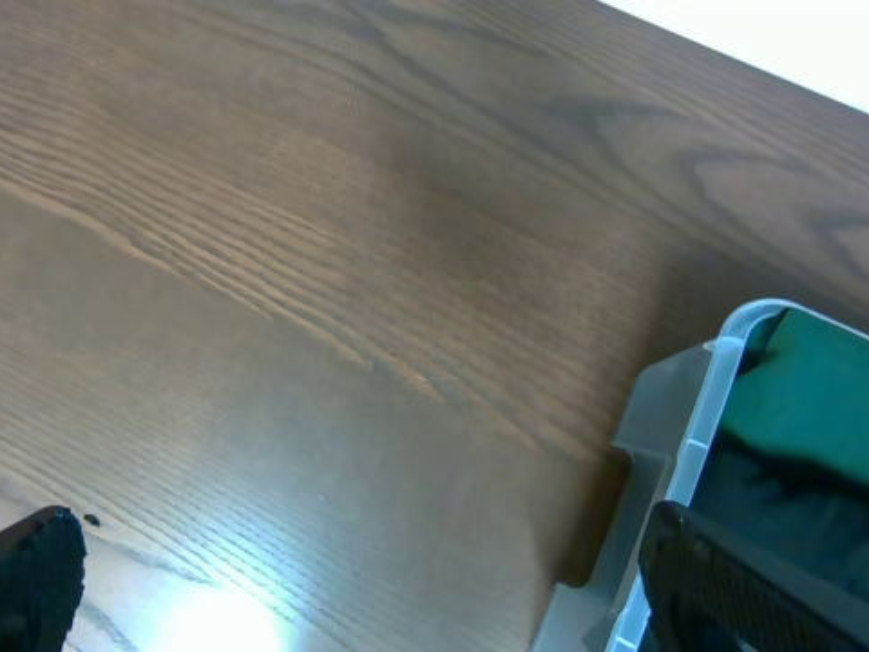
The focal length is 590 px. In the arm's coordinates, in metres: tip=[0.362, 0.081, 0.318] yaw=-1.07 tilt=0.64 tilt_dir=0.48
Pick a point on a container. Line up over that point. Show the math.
Container: pixel (674, 435)
Where the gripper would land: (339, 460)
Error right in the picture ≈ 0.179 m
Error up in the picture ≈ 0.018 m
Picture right, in the arm's axes = (cos(yaw), sin(yaw)) = (cos(-1.07), sin(-1.07)) = (0.480, -0.877)
Picture up, in the arm's axes = (-sin(yaw), cos(yaw)) = (0.877, 0.480)
Move = error right * picture right + error up * picture up = 0.179 * (0.480, -0.877) + 0.018 * (0.877, 0.480) = (0.102, -0.148) m
New position = tip + move = (0.362, 0.081) + (0.102, -0.148) = (0.464, -0.067) m
Distance to move = sqrt(0.102^2 + (-0.148)^2) = 0.180 m
Lined up before the move (within 0.02 m)? 0.180 >= 0.02, so no
